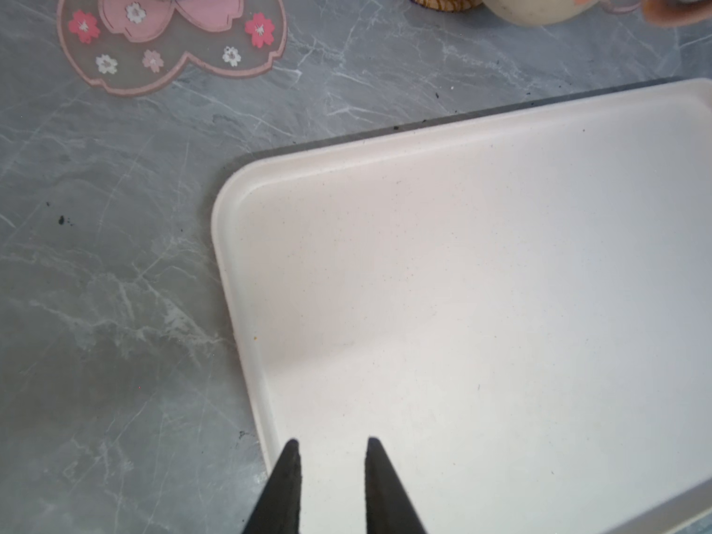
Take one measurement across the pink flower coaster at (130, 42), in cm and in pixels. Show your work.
Physical size ≈ 11.6 cm
Opposite edges: (63, 47), (283, 47)
Apparent size = 283 − 63 = 220 px
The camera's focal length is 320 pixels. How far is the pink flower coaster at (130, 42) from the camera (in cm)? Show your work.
Depth = focal length × physical size / apparent size = 320 × 11.6 / 220 = 16.9 cm
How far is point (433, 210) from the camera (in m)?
0.197
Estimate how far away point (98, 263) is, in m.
0.165
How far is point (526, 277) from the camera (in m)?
0.207
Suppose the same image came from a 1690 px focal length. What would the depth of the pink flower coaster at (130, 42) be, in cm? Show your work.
Depth = focal length × physical size / apparent size = 1690 × 11.6 / 220 = 89.1 cm
